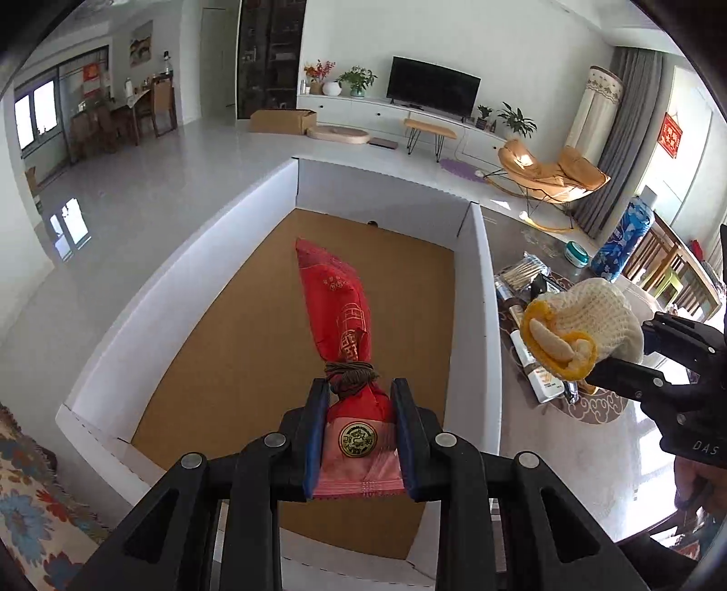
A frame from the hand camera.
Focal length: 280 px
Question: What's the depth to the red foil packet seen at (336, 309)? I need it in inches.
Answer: 4.9 inches

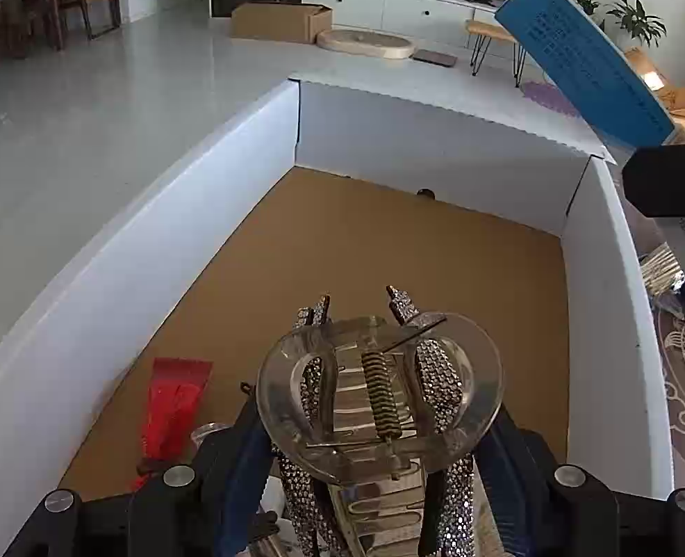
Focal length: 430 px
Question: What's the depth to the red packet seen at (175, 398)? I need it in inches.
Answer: 8.9 inches

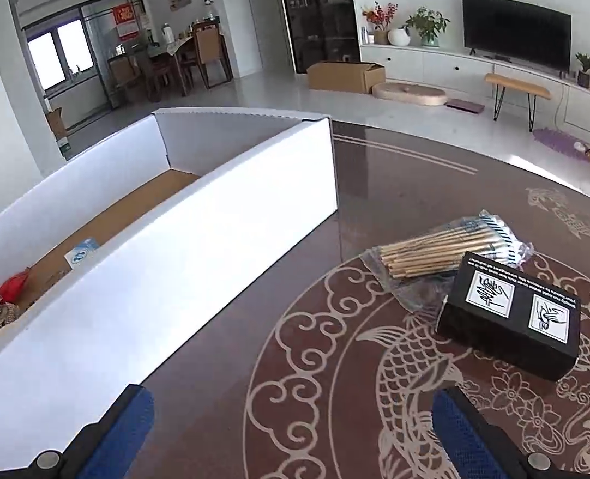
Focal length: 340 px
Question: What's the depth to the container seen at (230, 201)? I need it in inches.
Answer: 9.4 inches

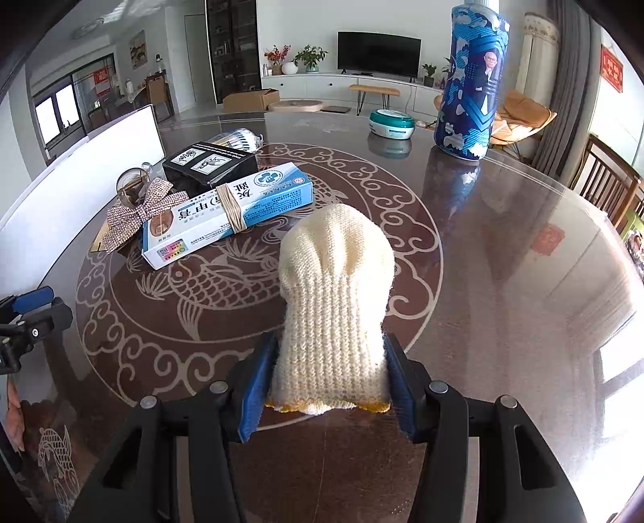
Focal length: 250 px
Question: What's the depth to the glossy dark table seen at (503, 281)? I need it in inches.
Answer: 6.1 inches

